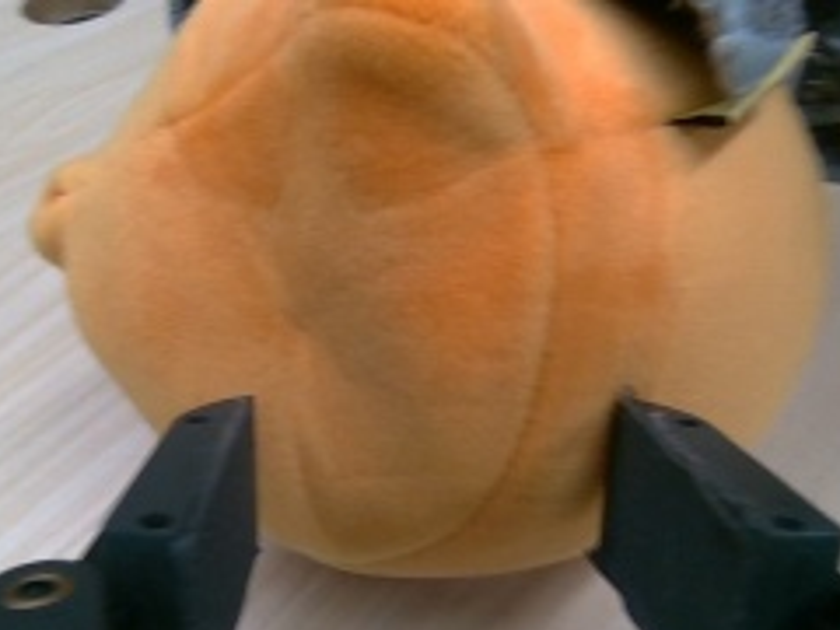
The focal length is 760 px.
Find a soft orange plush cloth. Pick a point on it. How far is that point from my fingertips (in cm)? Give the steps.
Where the fingertips would meet: pixel (432, 470), depth ≈ 11.4 cm
Soft orange plush cloth: pixel (397, 229), depth ≈ 10.8 cm
Forward = object depth - fingertip depth = 10.8 - 11.4 = -0.6 cm
Right of the fingertips ≈ -0.5 cm
Down from the fingertips ≈ -3.5 cm
Distance = sqrt(forward^2 + right^2 + down^2) = sqrt((-0.6)^2 + (-0.5)^2 + (-3.5)^2) = 3.6 cm
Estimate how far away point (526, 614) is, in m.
0.164
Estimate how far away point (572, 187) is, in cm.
10.7
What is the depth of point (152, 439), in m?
0.196
